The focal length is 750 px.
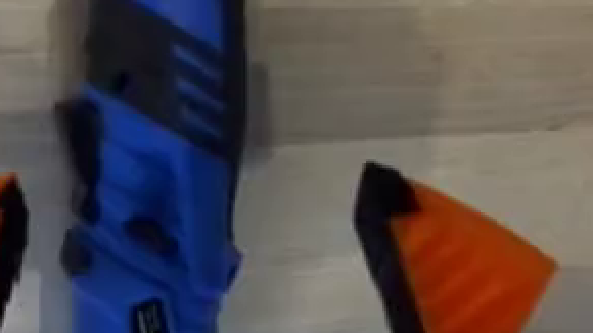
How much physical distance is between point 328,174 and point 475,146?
2.49 inches

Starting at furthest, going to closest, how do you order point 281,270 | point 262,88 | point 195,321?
point 281,270, point 262,88, point 195,321

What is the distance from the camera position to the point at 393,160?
0.290 meters

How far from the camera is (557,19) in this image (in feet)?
0.986

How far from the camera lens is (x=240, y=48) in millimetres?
213

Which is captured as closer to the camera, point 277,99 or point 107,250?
point 107,250

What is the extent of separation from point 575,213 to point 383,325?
97mm

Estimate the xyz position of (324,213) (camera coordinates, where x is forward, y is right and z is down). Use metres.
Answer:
(0.285, 0.010, 0.018)

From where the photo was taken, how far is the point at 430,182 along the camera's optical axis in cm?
30.2

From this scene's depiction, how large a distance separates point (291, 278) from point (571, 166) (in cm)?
12.9

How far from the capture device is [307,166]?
0.902 feet

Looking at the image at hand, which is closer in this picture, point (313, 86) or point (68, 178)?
point (68, 178)

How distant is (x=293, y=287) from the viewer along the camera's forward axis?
0.291 m

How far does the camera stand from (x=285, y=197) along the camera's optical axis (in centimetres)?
27.5

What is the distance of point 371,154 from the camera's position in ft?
0.935

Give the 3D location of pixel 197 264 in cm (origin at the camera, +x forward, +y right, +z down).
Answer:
(21.5, -2.9, 2.9)

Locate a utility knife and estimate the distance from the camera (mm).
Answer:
(146, 168), 208 mm
